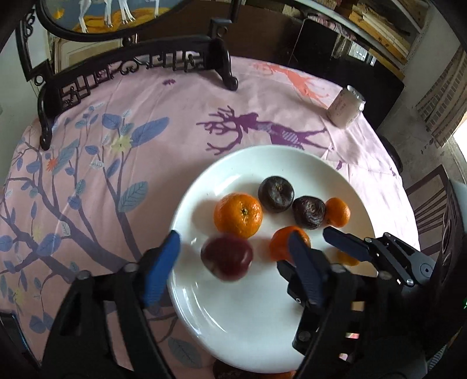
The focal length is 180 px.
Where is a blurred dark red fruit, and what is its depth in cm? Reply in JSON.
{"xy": [227, 256], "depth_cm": 12.2}
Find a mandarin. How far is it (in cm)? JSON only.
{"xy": [280, 242], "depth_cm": 15.6}
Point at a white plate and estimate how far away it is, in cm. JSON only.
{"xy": [233, 321], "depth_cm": 13.3}
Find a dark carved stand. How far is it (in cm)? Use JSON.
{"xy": [141, 51], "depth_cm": 21.4}
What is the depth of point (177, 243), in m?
0.110
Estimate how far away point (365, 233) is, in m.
0.191
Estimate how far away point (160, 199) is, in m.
0.181
